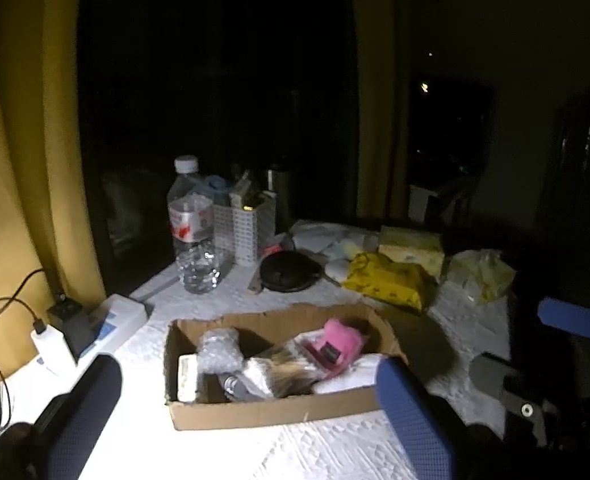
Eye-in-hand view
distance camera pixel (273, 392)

32.4 centimetres

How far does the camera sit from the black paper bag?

I don't see a black paper bag.

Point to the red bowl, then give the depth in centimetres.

I'd need a view that shows the red bowl, and this one doesn't.

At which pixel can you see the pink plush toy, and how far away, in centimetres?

(338, 345), 38.6 centimetres

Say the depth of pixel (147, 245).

69.0 centimetres

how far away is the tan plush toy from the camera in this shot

This image doesn't seem to have a tan plush toy in it.

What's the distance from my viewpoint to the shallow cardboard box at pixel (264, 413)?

32.2 centimetres

